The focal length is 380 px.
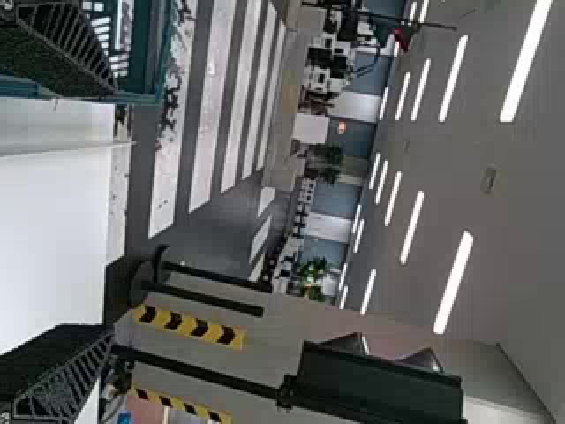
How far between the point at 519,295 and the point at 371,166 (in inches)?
451.58

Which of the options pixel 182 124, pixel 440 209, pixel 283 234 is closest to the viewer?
pixel 182 124

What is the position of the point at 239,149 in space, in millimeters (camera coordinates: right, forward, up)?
(-532, 4641, 764)

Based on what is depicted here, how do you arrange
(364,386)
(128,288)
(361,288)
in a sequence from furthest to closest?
(361,288)
(128,288)
(364,386)

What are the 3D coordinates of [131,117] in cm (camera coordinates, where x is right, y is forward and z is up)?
(-84.3, 208.4, 52.8)

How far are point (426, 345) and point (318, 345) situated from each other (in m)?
1.44

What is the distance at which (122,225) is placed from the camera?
87.94 inches

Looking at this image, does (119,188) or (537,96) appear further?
(537,96)

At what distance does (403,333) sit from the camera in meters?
3.02

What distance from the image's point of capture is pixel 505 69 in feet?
13.59

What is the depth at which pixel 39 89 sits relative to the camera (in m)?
0.27

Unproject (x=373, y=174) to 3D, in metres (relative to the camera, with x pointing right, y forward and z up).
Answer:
(2.953, 12.722, 1.248)

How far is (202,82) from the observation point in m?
2.99

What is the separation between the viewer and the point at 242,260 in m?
6.49

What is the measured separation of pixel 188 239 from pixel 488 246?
109.42 inches

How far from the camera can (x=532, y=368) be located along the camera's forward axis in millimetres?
2631

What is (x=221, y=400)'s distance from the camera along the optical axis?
262.6 cm

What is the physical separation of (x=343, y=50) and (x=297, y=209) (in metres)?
7.20

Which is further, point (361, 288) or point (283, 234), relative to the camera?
point (283, 234)

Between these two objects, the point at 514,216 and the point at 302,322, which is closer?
the point at 302,322

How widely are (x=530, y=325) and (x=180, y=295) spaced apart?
7.955 ft

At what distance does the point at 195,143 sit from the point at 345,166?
40.608ft

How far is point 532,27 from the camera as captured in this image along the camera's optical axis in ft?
11.88
